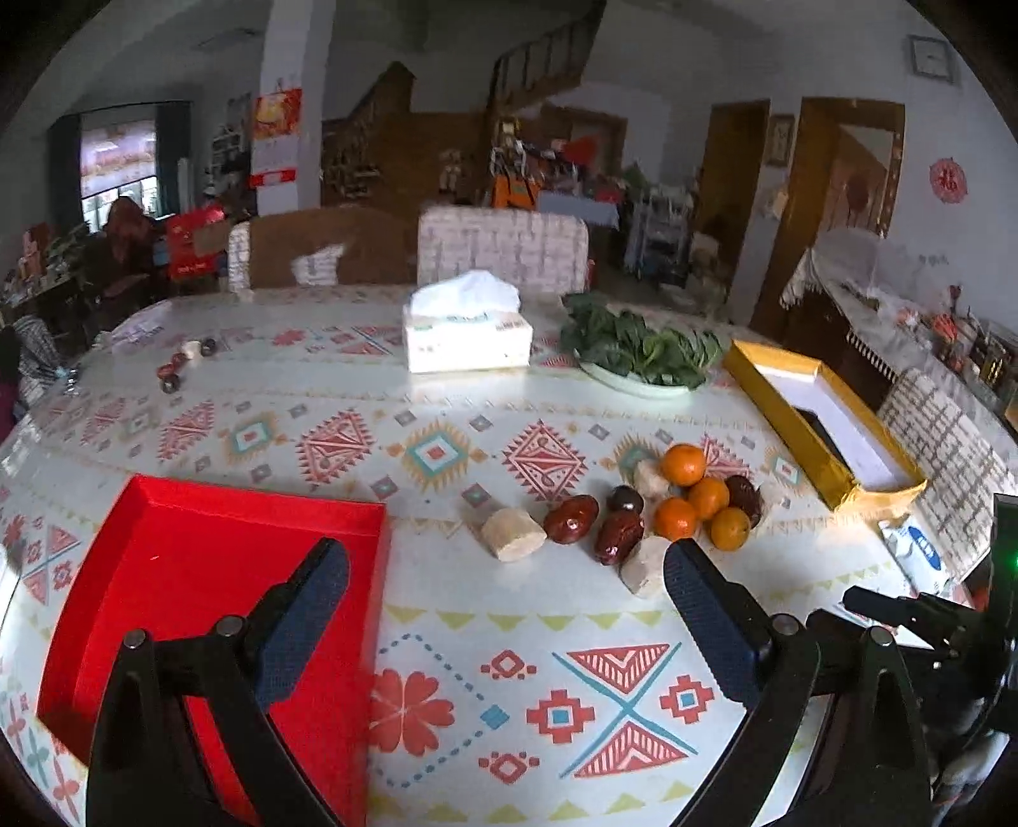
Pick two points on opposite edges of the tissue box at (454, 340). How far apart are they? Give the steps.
True span ≈ 14.0 cm
Edge pixels: (404, 340), (531, 340)
Span in pixels = 531 − 404 = 127 px
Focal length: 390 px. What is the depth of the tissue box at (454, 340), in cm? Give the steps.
Depth = focal length × true span ÷ span in pixels = 390 × 14.0 ÷ 127 = 43.0 cm
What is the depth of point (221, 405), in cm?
34.6
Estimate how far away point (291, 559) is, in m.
0.224
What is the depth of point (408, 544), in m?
0.253
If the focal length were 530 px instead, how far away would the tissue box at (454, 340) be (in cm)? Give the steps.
Depth = focal length × true span ÷ span in pixels = 530 × 14.0 ÷ 127 = 58.4 cm
